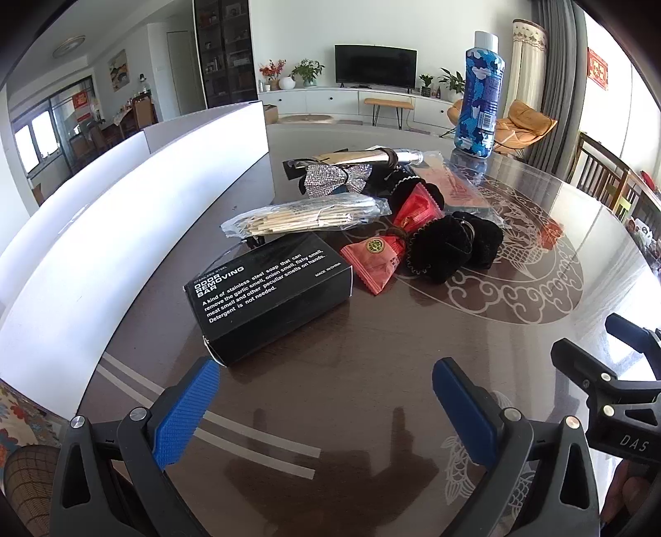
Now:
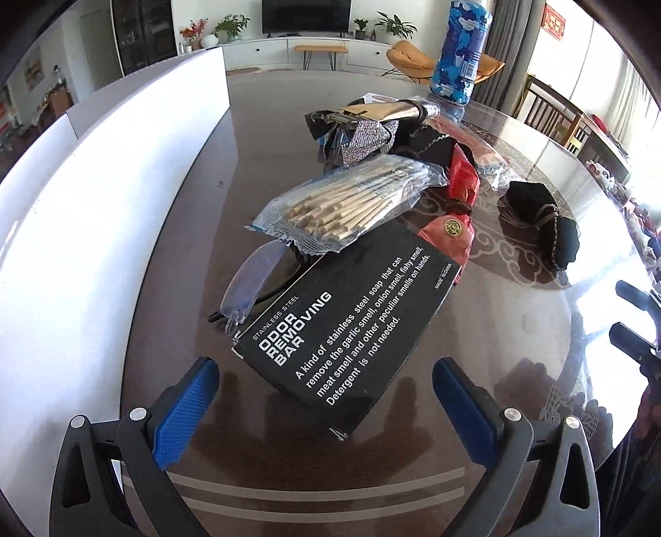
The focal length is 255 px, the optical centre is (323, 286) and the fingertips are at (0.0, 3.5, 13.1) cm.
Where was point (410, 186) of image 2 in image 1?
[334, 210]
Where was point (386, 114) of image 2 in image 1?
[350, 159]
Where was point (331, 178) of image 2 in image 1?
[287, 204]
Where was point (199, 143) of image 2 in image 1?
[233, 177]
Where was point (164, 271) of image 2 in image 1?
[168, 274]
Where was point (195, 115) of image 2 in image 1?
[230, 157]
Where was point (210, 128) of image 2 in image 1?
[246, 167]
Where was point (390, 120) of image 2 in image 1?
[351, 164]
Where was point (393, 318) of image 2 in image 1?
[272, 287]
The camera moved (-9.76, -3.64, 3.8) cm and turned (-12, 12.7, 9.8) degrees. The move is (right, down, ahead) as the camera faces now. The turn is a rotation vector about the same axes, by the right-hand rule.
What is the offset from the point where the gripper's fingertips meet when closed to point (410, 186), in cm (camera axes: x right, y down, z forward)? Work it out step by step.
In image 1: (334, 210)
Lens distortion: large, but it has little effect on this depth
Without the rotation = (334, 210) rotated by (12, -12.7, -9.8) degrees = (256, 149)
Disparity in x = 256 - 410 = -154 px
Pixels from centre = 256 - 323 = -67 px
Depth = (focal length * move right - pixels from centre * move ahead) / disparity = (255 * (-9.76) - (-67) * 3.8) / (-154) = (-2488.8 - (-254.6)) / (-154) = -2234.2 / (-154) = 14.5 cm
Right of the camera: about 5.4 cm
Down from the camera: about -6.3 cm
Offset = (right, down, depth) - fingertips = (5.4, -6.3, 14.5) - (0.0, 3.5, 13.1) = (5.4, -9.8, 1.4) cm
Is that point where the fingertips would close? no
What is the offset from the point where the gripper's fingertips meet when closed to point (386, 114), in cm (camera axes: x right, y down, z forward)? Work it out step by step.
In image 1: (350, 159)
Lens distortion: too large to triangulate
Depth by eye: about 16.4 cm
Right of the camera: about 5.0 cm
Down from the camera: about -13.7 cm
Offset = (right, down, depth) - fingertips = (5.0, -13.7, 16.4) - (0.0, 3.5, 13.1) = (5.0, -17.2, 3.3) cm
Is that point where the fingertips would close? no
